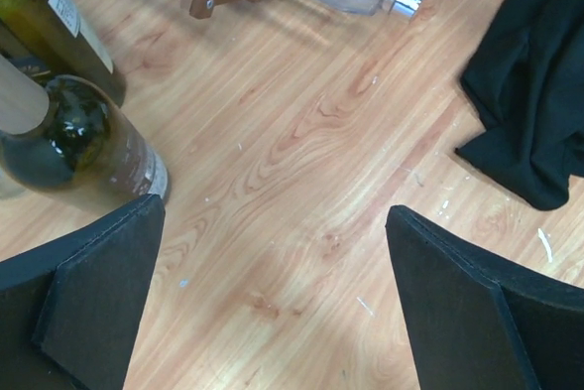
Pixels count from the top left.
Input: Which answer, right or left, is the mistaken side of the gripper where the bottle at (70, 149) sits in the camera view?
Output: right
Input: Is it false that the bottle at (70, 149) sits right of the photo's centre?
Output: yes
